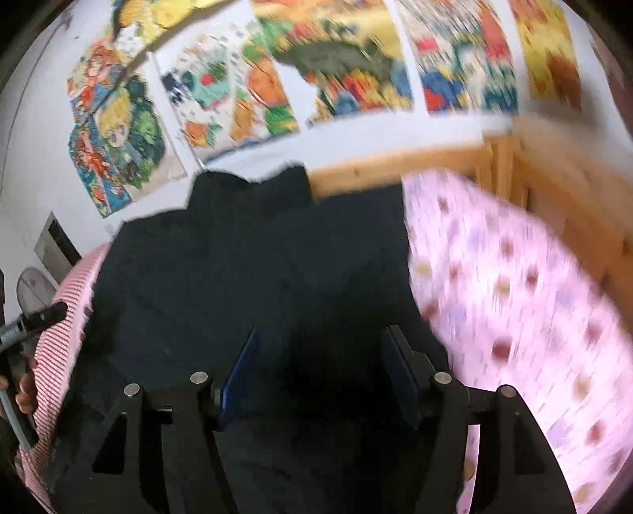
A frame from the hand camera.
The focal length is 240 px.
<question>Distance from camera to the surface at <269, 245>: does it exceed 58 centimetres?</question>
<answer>No</answer>
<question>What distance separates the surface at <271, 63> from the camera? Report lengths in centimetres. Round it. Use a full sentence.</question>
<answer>The camera sees the surface at <271, 63> at a depth of 35 centimetres.</answer>
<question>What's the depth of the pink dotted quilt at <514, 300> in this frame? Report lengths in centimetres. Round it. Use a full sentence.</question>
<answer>From where the picture was taken, the pink dotted quilt at <514, 300> is about 15 centimetres away.</answer>
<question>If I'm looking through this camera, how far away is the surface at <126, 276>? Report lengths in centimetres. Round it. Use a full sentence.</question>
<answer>In this image, the depth of the surface at <126, 276> is roughly 29 centimetres.</answer>
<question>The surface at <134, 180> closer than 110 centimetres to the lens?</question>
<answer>Yes</answer>
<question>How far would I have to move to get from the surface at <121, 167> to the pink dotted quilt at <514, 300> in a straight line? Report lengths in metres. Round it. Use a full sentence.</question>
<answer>The vector from the surface at <121, 167> to the pink dotted quilt at <514, 300> has a length of 0.88 metres.</answer>
